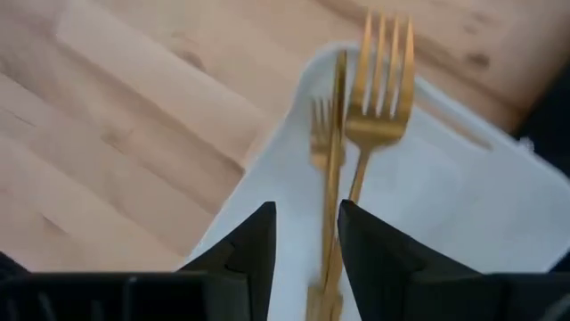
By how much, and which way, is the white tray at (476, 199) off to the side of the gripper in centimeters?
right 12.3 cm
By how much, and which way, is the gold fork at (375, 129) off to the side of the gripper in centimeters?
right 3.2 cm
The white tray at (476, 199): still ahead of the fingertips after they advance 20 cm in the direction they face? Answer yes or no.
no
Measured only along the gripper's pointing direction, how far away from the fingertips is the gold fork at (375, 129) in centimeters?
about 3.6 cm
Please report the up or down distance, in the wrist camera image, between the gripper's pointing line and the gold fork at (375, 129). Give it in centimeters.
up 2.3 cm
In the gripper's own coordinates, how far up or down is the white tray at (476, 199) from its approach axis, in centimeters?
down 3.8 cm
